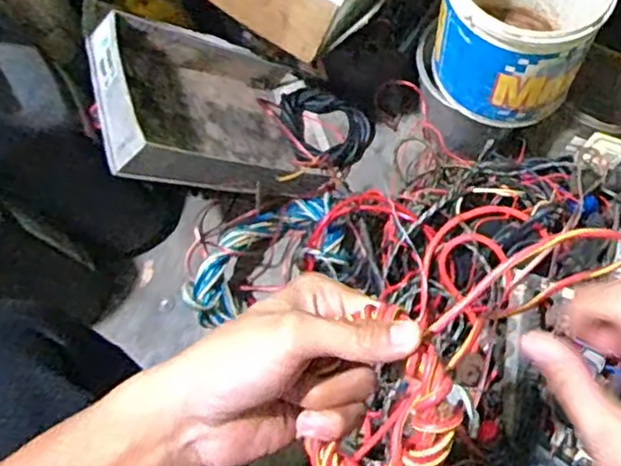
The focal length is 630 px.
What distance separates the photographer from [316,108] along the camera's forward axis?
3.120 ft

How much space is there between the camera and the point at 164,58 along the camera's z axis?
825mm

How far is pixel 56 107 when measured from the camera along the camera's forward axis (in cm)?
71.7

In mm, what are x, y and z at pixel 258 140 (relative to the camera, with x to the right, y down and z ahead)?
(-68, -136, 910)

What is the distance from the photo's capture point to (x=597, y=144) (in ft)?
2.47

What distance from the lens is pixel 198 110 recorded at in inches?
34.23

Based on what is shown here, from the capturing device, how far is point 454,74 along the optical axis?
71.8 cm

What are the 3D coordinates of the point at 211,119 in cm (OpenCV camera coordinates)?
(-12.7, -15.8, 87.4)

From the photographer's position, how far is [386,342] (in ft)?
1.01

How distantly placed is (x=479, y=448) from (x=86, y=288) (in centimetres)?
52.0

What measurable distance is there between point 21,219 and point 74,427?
474mm

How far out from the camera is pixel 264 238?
90.0 centimetres

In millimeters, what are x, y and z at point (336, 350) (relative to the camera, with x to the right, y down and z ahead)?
(15, 51, 308)

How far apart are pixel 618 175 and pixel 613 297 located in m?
0.56

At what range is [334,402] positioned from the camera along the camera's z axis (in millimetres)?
338

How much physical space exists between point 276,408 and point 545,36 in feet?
1.40
